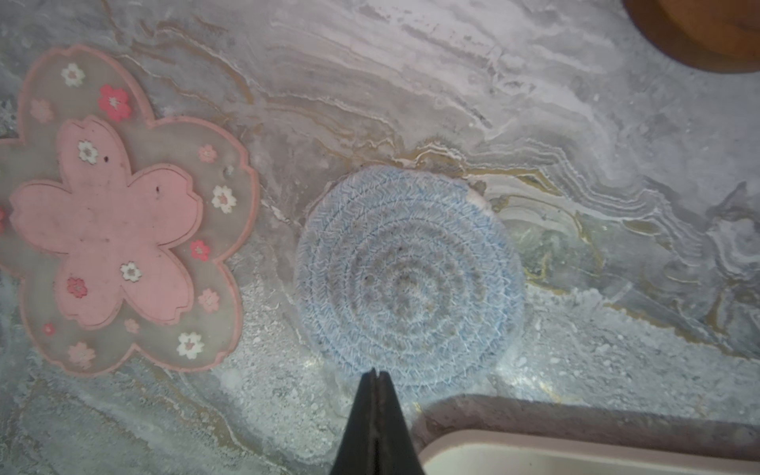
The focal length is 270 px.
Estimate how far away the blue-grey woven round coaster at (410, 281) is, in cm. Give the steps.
Actual size ~ 11.0 cm
Opposite edges: (296, 266), (523, 302)
Size in pixels = sqrt((523 - 296)**2 + (302 - 266)**2) = 230 px
Distance from the camera = focal length * actual size / size in pixels = 270 * 11.0 / 230 = 12.9 cm
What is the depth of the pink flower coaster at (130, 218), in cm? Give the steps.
Actual size ~ 13.4 cm
Opposite edges: (129, 75), (129, 356)
Size in pixels = 356 - 75 = 281 px
Distance from the camera = focal length * actual size / size in pixels = 270 * 13.4 / 281 = 12.9 cm
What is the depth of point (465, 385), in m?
0.14
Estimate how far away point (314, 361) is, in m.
0.14
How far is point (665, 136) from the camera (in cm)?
11.1
